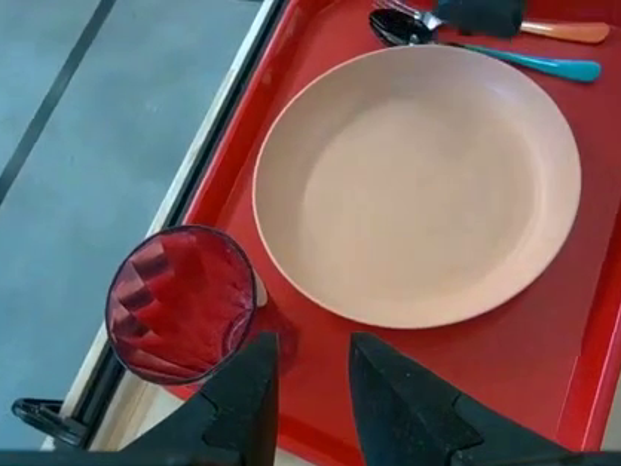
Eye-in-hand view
Operator: How much do the fingers need to go left or right to get in line with the cup at (x=180, y=303), in millimetres? Just the number. Count left as positive.
Robot: +70
Operator: how far ahead of the gripper tips is the cup at (x=180, y=303) along its axis
Answer in millimetres. Just the number.
Robot: 180
